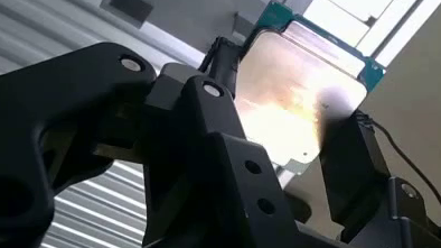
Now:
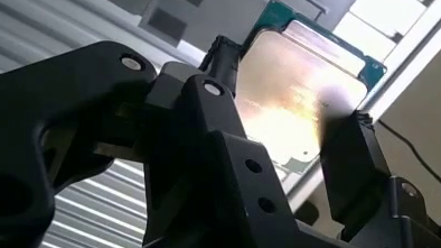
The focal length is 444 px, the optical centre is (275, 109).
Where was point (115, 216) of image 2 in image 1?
[89, 206]
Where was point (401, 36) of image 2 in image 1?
[374, 20]
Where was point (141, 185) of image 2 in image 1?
[114, 175]
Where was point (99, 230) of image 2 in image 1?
[72, 221]
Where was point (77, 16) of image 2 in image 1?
out of view
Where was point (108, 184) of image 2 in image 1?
hidden
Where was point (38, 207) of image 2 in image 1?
on the gripper
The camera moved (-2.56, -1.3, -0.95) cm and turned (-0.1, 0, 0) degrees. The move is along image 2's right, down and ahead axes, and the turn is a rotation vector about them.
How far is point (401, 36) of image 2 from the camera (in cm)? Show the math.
In image 1: (374, 20)
Lens distortion: small
With the camera's turn undone = (374, 20) rotated by (0.1, 0, 0) degrees = (374, 19)
Shift in x = 374 - 401 = -27 px
Pixels from centre = 374 - 275 = 99 px
Depth = (focal length * move right - pixels from centre * move ahead) / shift = (444 * (-2.56) - 99 * (-0.95)) / (-27) = (-1136.64 - (-94.05)) / (-27) = -1042.59 / (-27) = 38.6 cm
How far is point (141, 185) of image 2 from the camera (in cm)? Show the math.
In image 1: (114, 175)
Lens distortion: small
With the camera's turn undone = (114, 175) rotated by (0.1, 0, 0) degrees = (114, 174)
Shift in x = 114 - 141 = -27 px
Pixels from centre = 114 - 275 = -161 px
Depth = (focal length * move right - pixels from centre * move ahead) / shift = (444 * (-2.56) - (-161) * (-0.95)) / (-27) = (-1136.64 - 152.95) / (-27) = -1289.59 / (-27) = 47.8 cm
